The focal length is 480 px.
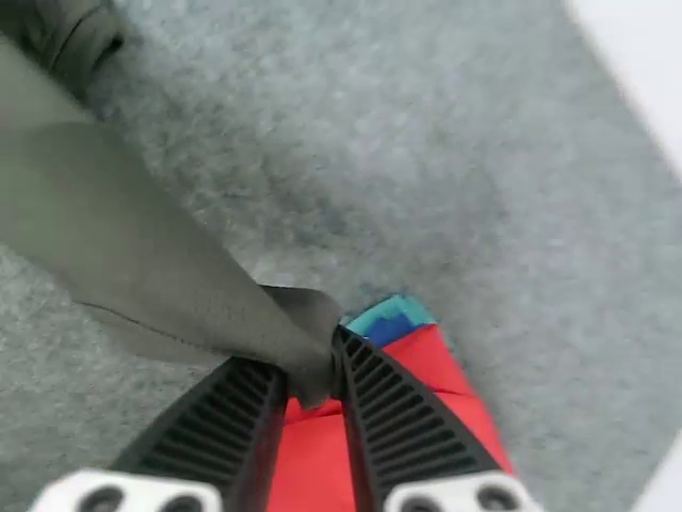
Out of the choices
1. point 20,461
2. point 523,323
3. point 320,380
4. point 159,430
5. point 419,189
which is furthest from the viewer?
point 523,323

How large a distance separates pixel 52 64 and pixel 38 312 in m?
0.125

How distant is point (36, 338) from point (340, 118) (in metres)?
0.209

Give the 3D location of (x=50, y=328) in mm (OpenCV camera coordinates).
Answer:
(-158, 38, 253)

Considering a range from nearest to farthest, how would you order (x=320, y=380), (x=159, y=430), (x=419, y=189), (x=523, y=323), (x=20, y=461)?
(x=159, y=430) < (x=320, y=380) < (x=20, y=461) < (x=419, y=189) < (x=523, y=323)

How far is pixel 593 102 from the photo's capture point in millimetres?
378

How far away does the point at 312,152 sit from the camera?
0.296m

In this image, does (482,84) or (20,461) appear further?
(482,84)

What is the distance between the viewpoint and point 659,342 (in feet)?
1.437

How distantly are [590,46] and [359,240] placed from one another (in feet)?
0.793

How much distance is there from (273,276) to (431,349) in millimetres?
104

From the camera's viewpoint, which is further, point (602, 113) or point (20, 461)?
point (602, 113)

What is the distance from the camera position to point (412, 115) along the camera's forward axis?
1.047 ft

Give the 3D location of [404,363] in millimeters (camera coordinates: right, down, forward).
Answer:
(30, 61, 273)

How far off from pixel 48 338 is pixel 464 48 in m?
0.309

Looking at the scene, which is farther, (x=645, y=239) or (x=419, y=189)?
(x=645, y=239)

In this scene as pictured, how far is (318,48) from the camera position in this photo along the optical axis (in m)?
0.291

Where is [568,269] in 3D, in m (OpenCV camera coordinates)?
(0.174, 0.010, 0.387)

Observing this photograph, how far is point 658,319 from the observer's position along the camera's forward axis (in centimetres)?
43.4

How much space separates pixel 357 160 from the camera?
30.7 cm

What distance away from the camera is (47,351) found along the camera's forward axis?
25.4 cm

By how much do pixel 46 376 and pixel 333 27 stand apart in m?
0.255

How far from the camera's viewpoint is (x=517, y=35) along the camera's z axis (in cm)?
34.4
